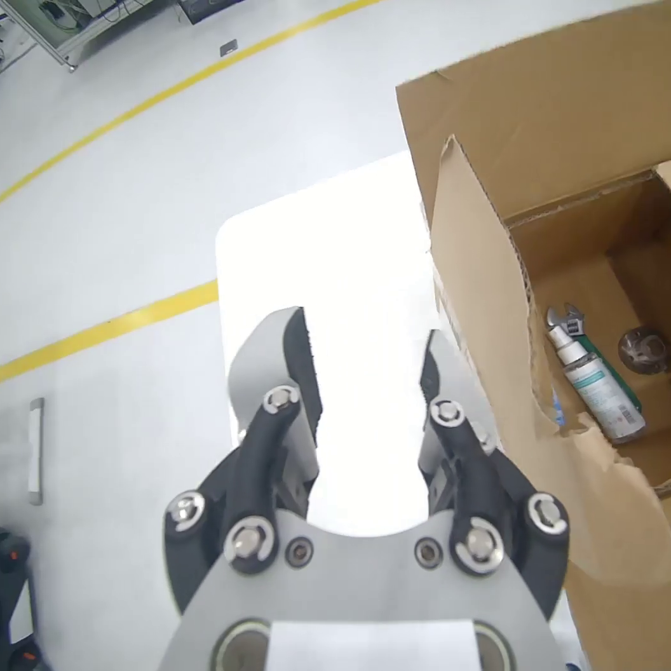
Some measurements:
<question>Would turning the camera left swing it away from or toward the bottle at (610, 406)?</question>
<answer>away from</answer>
<question>Was the camera aimed too far right to have the bottle at (610, 406) centred?</question>
<answer>no</answer>
